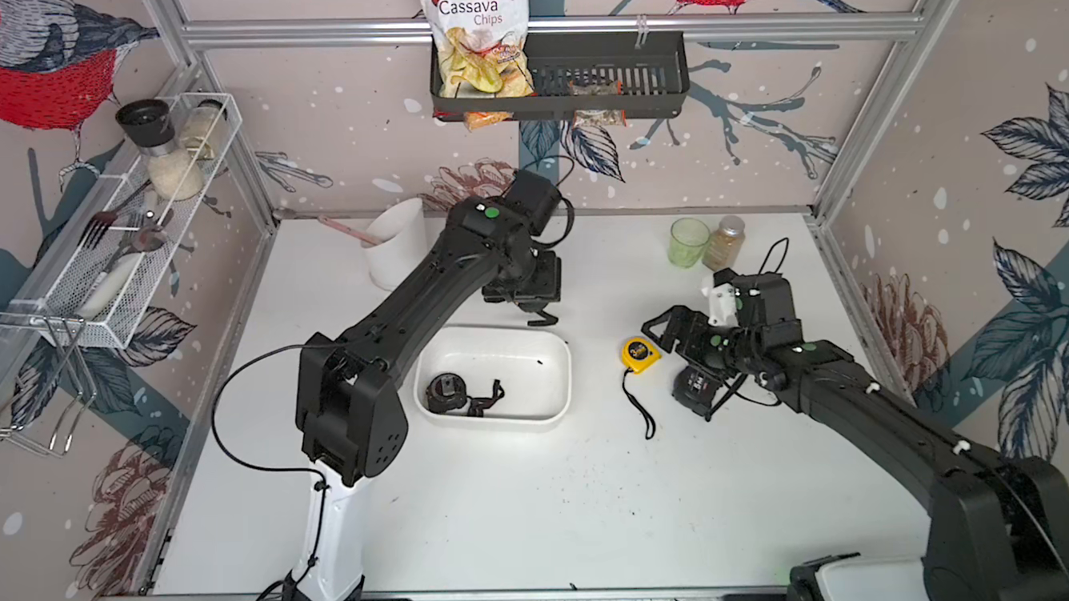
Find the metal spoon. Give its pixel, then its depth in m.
(146, 238), 0.719 m
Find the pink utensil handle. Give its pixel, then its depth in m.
(373, 239), 1.076 m
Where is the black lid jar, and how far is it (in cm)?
(174, 175), 79.2 cm
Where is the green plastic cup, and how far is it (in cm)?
(689, 236), 115.0 cm
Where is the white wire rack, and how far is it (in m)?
(99, 285), 0.703 m
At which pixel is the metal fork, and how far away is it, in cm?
(102, 222), 72.0 cm
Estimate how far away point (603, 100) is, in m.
0.924
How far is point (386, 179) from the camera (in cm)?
122.6
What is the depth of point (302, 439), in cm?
56.3
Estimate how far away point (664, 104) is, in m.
0.939
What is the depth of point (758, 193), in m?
1.250
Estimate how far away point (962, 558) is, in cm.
43.0
